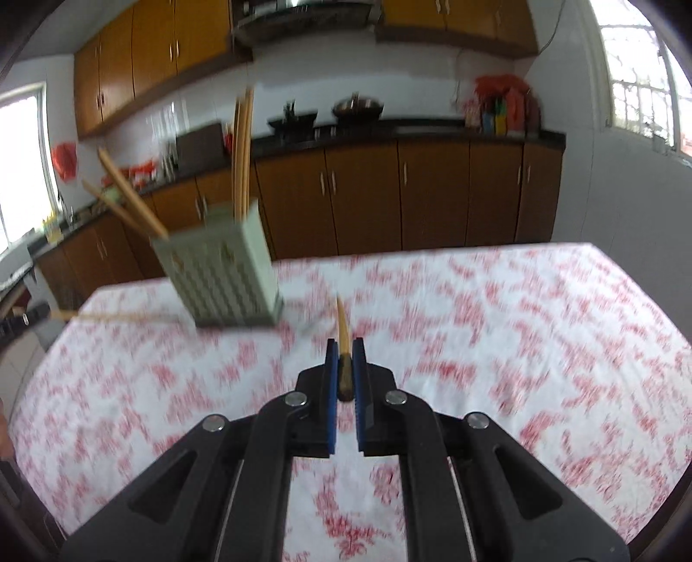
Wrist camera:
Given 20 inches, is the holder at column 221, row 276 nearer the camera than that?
yes
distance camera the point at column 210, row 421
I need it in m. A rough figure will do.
I'd estimate 0.06 meters.
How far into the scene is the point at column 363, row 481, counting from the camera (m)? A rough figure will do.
The camera is 0.16 meters from the point at column 363, row 481.
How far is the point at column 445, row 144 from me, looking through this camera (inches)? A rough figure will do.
That's 47 inches.
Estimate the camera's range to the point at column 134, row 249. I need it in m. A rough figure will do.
Estimated at 1.46 meters.
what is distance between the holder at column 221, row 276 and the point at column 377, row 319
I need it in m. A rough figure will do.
It comes to 0.18 meters.
